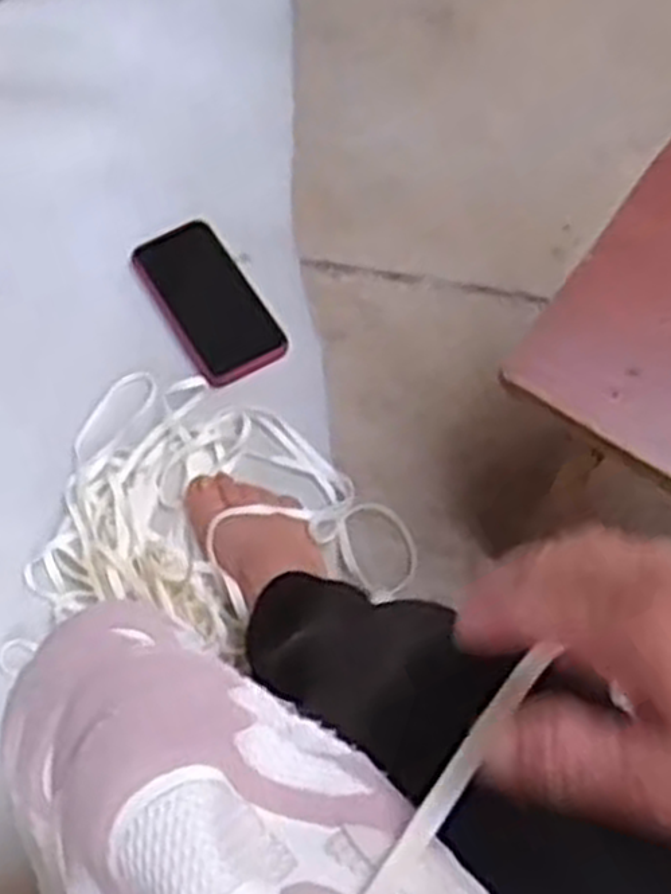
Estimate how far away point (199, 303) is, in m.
0.958
